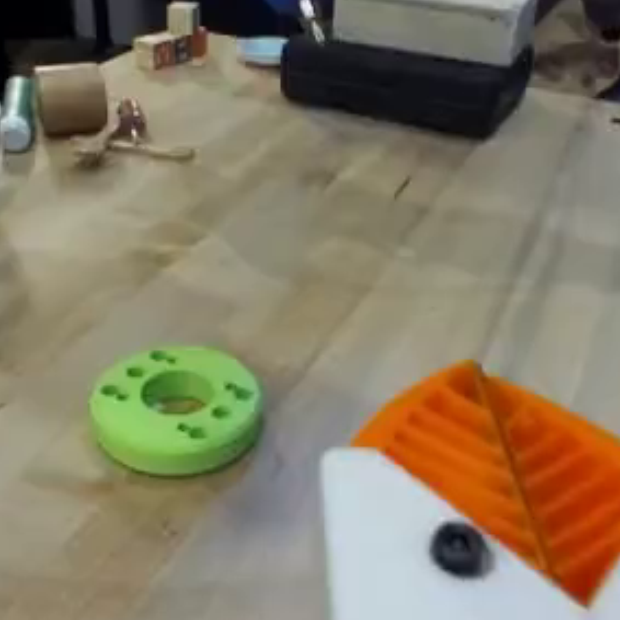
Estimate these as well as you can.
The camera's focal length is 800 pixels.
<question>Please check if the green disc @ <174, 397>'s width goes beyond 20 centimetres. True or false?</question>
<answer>False</answer>
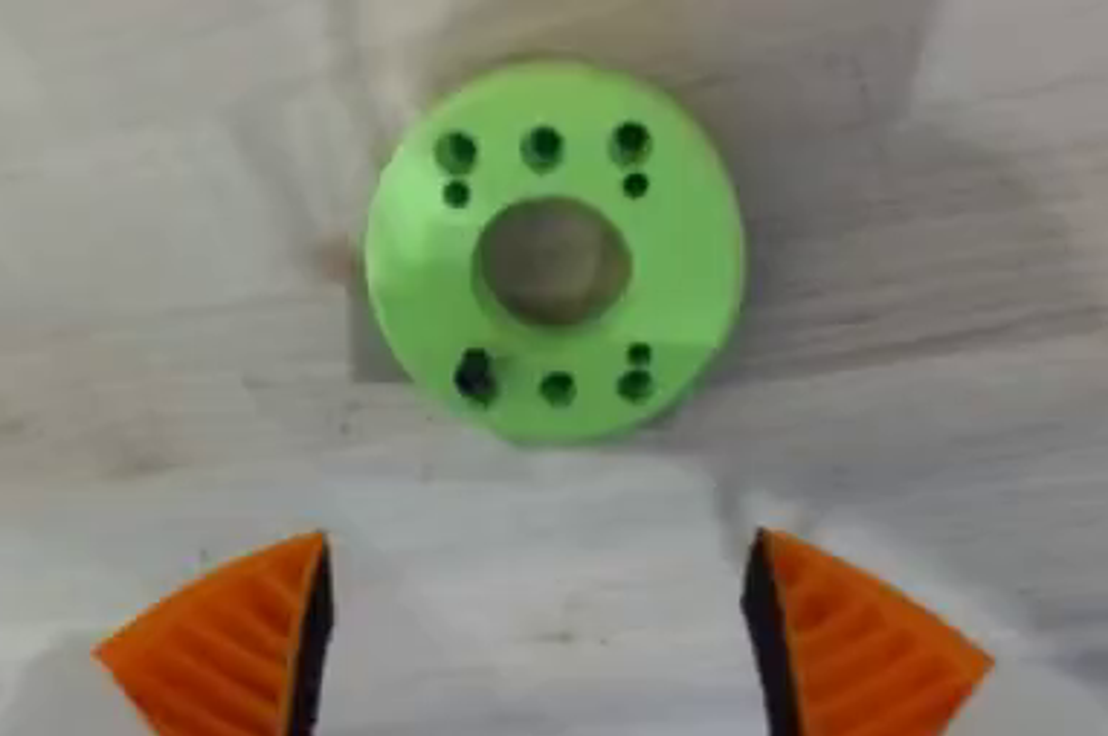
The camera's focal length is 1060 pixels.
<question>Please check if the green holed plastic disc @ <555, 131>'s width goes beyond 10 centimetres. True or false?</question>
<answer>False</answer>
